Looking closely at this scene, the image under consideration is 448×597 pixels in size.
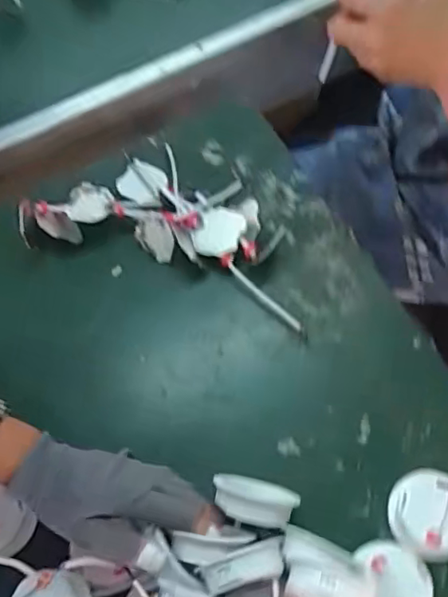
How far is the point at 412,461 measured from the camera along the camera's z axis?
1.686 ft

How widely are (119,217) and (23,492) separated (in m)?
0.310

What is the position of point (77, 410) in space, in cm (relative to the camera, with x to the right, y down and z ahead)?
(-14.5, 11.2, 57.4)

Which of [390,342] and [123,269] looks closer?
[390,342]

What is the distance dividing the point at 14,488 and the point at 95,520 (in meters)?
0.064

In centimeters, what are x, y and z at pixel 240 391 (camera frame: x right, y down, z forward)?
(1.6, 9.1, 56.2)

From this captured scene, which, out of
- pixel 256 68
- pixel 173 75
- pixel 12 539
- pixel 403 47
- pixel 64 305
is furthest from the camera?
pixel 256 68

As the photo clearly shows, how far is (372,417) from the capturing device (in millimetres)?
530

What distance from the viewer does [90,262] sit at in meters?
0.621

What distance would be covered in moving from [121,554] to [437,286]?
0.523 meters

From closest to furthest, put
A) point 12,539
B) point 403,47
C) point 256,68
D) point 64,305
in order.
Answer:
point 12,539 → point 403,47 → point 64,305 → point 256,68

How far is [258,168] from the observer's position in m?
0.666

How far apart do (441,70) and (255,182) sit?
0.202 meters

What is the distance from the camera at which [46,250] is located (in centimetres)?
62.6

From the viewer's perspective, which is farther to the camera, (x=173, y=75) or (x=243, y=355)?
(x=173, y=75)

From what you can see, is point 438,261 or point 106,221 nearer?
point 106,221

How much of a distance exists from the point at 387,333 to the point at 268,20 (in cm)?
39.8

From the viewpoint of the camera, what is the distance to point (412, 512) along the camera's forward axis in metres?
0.478

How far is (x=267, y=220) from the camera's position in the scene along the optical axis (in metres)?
0.635

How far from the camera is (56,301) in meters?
0.618

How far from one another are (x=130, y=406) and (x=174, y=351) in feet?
0.229

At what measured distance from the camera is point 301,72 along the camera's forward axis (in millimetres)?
794

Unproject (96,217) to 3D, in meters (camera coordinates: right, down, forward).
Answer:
(-0.131, -0.082, 0.614)
